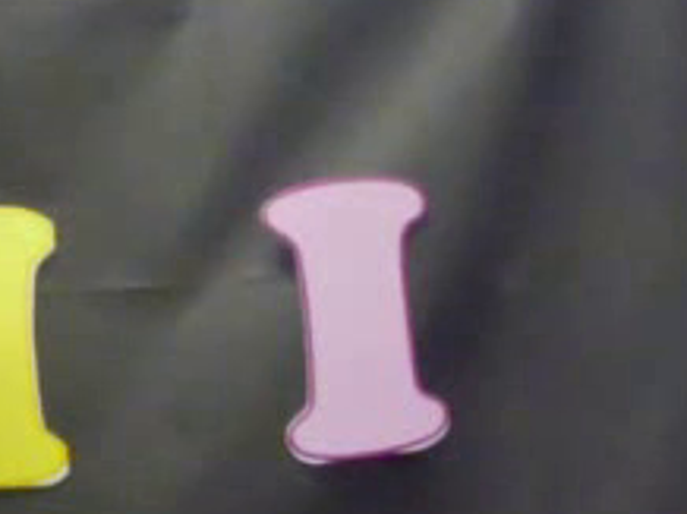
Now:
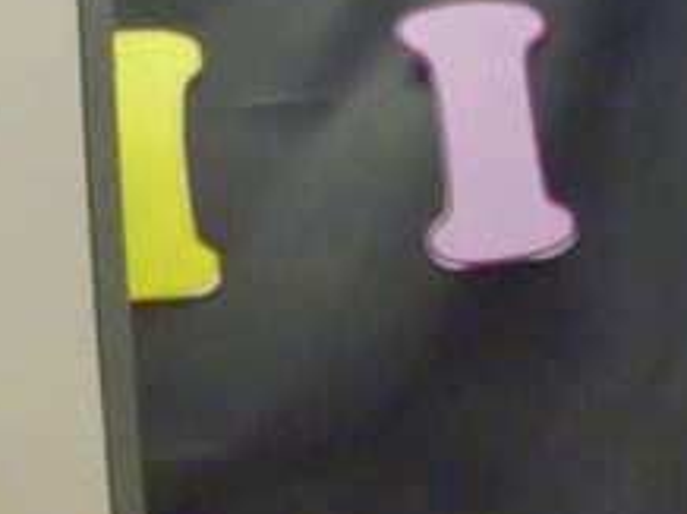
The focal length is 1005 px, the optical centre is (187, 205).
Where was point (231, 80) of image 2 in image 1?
[86, 261]
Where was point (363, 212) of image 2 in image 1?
[220, 403]
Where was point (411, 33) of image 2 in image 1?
[278, 215]
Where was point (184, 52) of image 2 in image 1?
[36, 231]
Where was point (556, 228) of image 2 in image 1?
[426, 421]
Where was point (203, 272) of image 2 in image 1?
[50, 462]
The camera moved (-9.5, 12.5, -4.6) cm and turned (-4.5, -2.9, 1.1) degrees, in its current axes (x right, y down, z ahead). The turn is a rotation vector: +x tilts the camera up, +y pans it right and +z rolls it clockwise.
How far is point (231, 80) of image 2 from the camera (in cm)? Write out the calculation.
Match in image 1: (86, 261)
Lens distortion: too large to triangulate
Depth by eye ≈ 99.6 cm
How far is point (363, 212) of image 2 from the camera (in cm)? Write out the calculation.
Match in image 1: (220, 403)
Lens distortion: too large to triangulate
Depth by eye ≈ 97.4 cm
